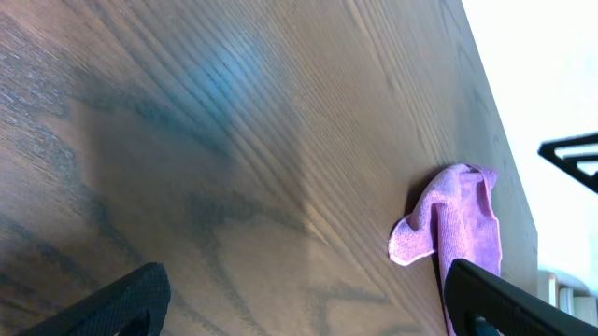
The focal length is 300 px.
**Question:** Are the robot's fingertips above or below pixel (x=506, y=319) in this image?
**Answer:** above

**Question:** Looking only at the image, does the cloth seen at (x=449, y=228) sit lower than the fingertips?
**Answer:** no

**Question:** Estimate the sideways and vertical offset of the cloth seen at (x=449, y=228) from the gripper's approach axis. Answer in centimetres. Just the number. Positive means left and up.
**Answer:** -17, -14

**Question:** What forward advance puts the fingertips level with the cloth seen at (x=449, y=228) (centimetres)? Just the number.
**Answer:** 21

